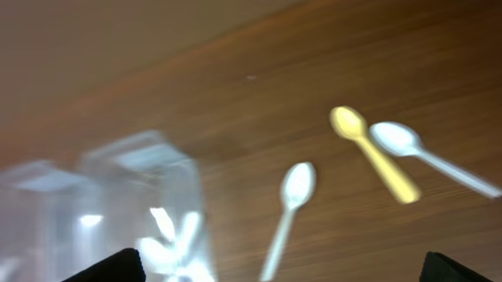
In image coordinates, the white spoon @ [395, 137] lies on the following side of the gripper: right.
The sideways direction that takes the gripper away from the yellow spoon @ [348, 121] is left.
